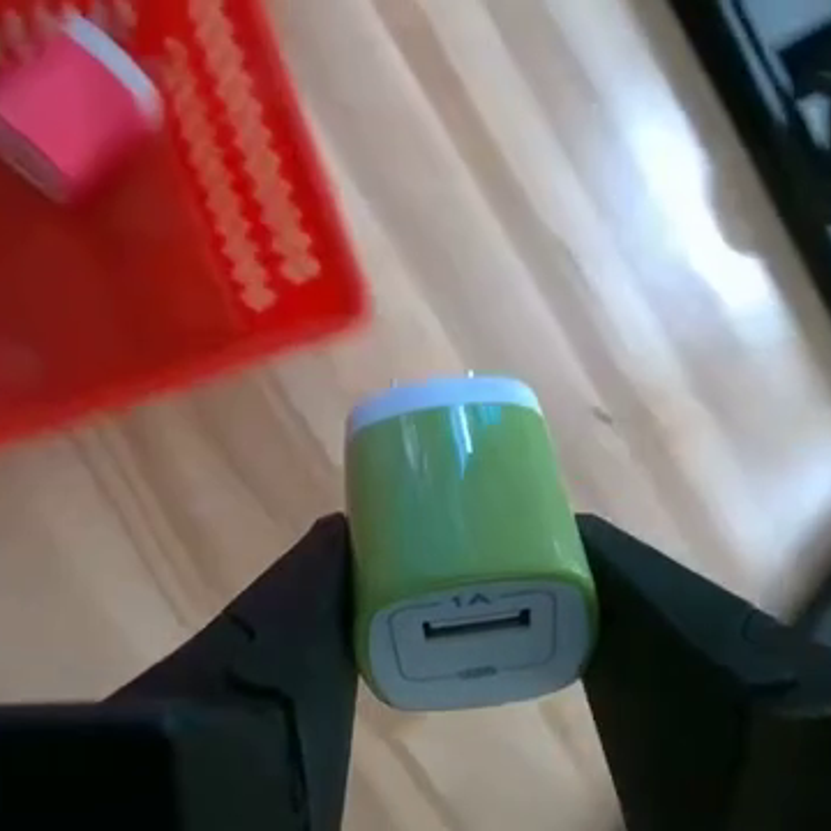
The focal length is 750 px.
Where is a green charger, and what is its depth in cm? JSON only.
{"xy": [474, 587], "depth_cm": 8.0}
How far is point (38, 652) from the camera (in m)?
0.190
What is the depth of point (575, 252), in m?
0.283
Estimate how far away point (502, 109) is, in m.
0.276
